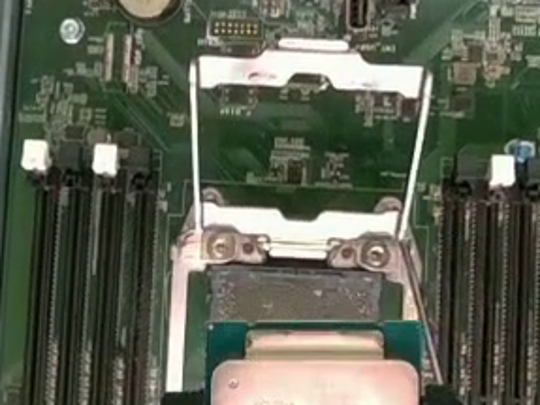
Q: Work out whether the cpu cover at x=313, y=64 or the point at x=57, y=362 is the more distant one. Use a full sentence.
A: Between the point at x=57, y=362 and the cpu cover at x=313, y=64, the one that lies farther from the camera is the point at x=57, y=362.
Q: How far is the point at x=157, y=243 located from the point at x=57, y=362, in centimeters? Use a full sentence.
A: The segment joining the point at x=157, y=243 and the point at x=57, y=362 has a length of 4.6 centimeters.
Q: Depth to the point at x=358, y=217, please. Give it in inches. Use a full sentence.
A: The point at x=358, y=217 sits 8.8 inches from the camera.
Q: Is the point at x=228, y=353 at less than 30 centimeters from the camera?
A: yes
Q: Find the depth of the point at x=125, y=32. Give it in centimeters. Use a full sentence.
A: In this image, the depth of the point at x=125, y=32 is roughly 23.0 centimeters.
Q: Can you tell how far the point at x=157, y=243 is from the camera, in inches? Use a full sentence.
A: The point at x=157, y=243 sits 9.1 inches from the camera.
